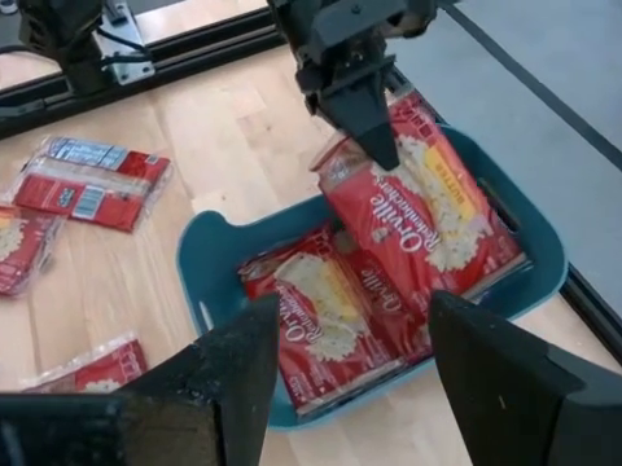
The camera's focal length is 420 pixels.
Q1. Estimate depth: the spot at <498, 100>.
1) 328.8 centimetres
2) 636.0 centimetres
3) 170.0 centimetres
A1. 3

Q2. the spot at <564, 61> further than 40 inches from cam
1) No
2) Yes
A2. 2

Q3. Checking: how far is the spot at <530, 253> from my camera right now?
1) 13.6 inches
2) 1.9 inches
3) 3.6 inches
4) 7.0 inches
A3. 1

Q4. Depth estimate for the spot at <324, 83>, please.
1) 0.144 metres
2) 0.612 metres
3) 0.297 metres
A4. 3

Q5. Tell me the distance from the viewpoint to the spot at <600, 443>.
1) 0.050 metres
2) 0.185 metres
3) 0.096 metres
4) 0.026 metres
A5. 1

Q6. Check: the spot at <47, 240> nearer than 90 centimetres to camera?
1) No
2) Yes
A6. 2

